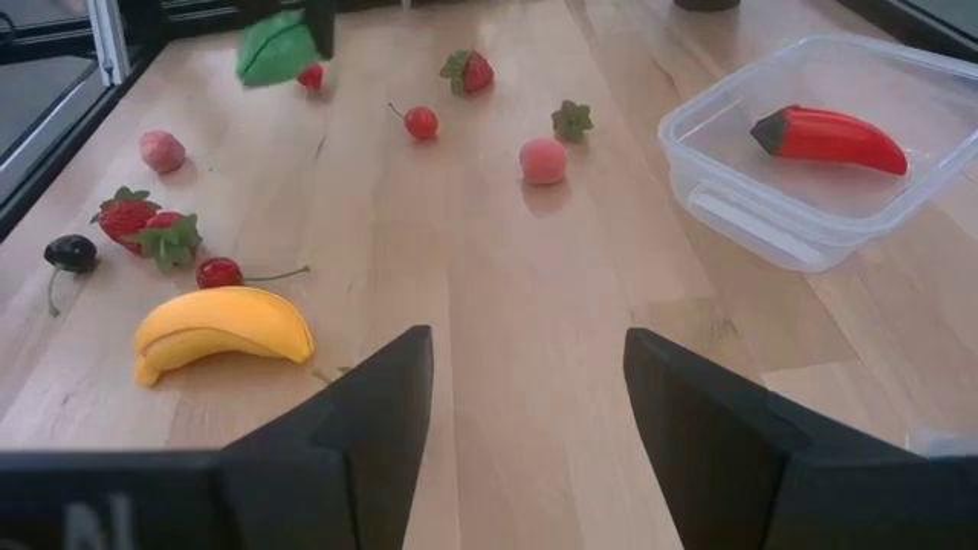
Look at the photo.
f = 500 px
(1) Given that the red pepper at column 810, row 135 won't move, must the banana at column 219, row 320 go left or right to reach it?
Solution: right
(2) do the fingertips overshoot the red pepper at column 810, row 135 when the gripper goes 4 inches forward?
Solution: no
(3) Would the gripper's fingertips be past the banana at column 219, row 320 after a 3 inches push forward?
Solution: no
(4) To drag the red pepper at column 810, row 135 across to the banana at column 219, row 320, does it go up or down in the image?
Solution: down
